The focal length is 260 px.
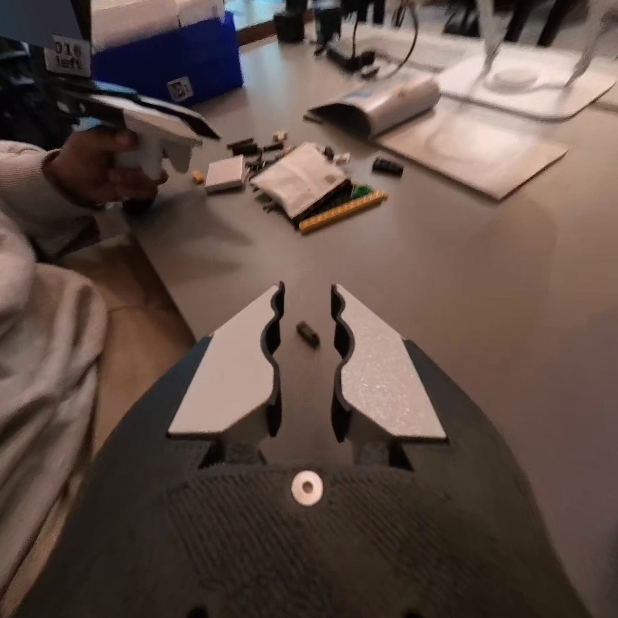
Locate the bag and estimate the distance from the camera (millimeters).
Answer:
(301, 177), 301 millimeters

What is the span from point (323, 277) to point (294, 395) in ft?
0.36

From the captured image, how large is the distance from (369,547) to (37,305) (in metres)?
0.30

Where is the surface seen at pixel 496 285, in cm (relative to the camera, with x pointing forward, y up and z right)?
(21.8, 2.0, 15.8)

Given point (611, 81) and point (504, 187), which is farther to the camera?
point (611, 81)

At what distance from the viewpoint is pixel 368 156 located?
34.7 cm

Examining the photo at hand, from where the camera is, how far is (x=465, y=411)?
0.225ft

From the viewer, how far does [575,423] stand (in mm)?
159

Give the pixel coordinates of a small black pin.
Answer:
(307,334)

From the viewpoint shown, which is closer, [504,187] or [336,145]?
[504,187]

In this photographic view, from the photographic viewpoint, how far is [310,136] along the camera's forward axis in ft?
1.29

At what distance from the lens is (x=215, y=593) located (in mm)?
38

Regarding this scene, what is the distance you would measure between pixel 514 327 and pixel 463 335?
0.04m

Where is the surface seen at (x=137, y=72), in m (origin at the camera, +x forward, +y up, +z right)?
(0.428, 0.390, -0.283)

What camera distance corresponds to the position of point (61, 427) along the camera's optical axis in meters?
0.20

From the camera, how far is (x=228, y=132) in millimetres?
430

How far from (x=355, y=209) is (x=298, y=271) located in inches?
3.97

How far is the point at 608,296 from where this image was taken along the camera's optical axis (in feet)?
0.66

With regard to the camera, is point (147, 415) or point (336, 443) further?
point (336, 443)
